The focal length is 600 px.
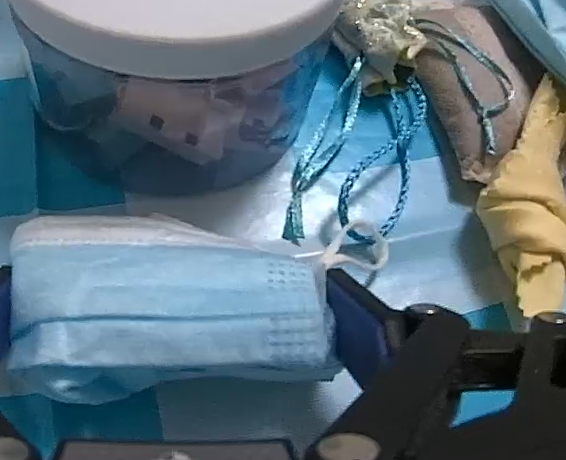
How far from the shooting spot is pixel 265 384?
0.16m

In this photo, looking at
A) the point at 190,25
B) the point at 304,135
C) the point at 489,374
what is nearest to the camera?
the point at 489,374

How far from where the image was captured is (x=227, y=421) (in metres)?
0.16

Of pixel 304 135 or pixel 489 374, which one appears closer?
pixel 489 374

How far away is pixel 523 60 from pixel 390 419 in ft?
0.60

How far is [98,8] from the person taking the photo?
12.0 cm

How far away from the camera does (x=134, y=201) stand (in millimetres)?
178

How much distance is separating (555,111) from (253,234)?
113mm

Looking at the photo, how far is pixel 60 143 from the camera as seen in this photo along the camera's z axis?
6.90 inches

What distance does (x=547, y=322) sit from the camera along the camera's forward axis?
9.9 cm

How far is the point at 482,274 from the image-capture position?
0.622ft

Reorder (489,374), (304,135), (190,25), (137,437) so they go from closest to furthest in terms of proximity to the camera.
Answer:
1. (489,374)
2. (190,25)
3. (137,437)
4. (304,135)

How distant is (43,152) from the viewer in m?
0.18

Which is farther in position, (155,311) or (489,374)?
(155,311)

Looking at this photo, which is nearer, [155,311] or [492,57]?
[155,311]

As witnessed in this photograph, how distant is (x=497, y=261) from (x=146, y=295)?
122 millimetres

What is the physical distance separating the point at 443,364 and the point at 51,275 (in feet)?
0.28

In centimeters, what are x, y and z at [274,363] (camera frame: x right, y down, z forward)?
(-0.1, 3.0, 13.0)

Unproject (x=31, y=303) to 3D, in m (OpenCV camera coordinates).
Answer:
(-0.053, 0.017, 0.120)

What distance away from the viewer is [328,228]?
0.613 ft

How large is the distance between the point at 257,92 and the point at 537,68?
0.13m

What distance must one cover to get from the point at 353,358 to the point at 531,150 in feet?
0.32

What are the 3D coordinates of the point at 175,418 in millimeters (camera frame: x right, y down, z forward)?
(-27, 51, 153)
